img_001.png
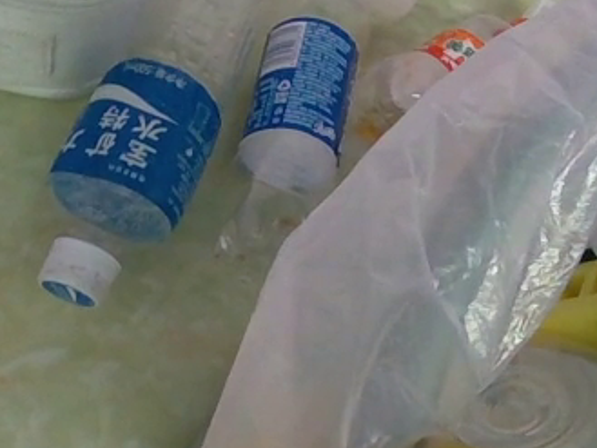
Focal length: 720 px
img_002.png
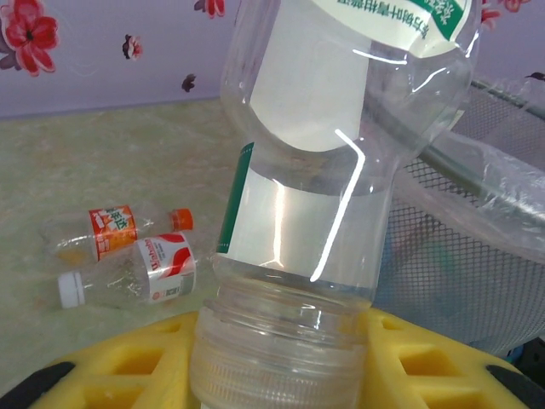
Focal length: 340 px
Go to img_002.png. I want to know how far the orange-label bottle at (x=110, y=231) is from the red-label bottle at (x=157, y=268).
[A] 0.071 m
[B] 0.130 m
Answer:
A
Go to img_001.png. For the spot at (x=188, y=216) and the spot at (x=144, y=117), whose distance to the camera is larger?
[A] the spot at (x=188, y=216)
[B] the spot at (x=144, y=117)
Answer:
A
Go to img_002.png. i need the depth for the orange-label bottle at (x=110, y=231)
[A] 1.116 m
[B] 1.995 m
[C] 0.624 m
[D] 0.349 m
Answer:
D
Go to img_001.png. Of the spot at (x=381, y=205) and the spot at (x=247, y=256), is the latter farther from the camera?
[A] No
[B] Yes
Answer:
B
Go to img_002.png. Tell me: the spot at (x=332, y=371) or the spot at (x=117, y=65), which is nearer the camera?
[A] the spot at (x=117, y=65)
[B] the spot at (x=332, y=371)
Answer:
B
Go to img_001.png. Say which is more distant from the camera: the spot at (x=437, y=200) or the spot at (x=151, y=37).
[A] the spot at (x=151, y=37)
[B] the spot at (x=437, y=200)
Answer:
A
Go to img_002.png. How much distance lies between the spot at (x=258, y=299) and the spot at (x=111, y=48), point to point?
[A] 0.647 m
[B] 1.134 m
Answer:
A
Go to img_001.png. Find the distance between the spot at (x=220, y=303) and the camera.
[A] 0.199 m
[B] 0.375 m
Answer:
B
